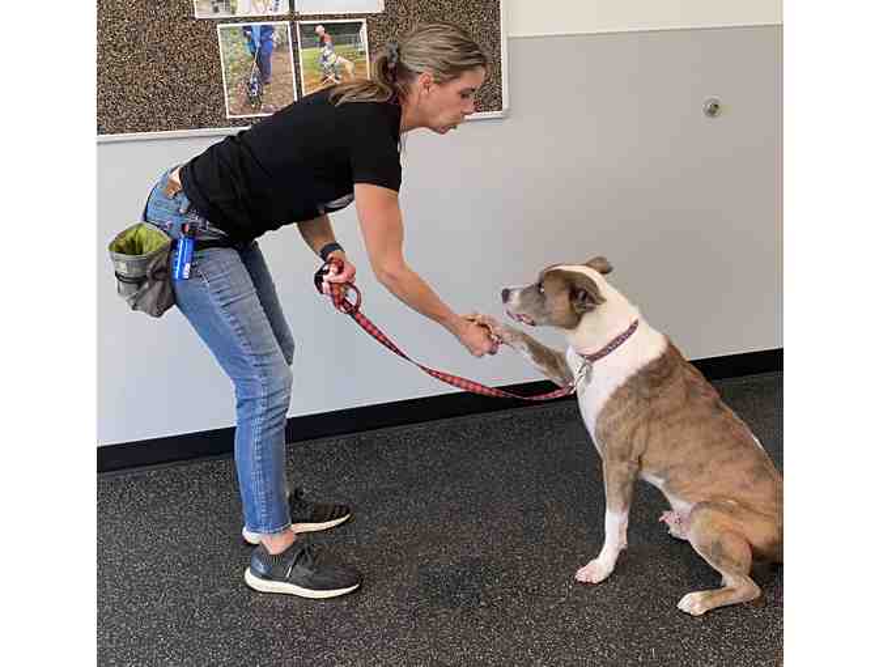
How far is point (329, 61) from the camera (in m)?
3.074
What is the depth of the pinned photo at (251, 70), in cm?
301.0
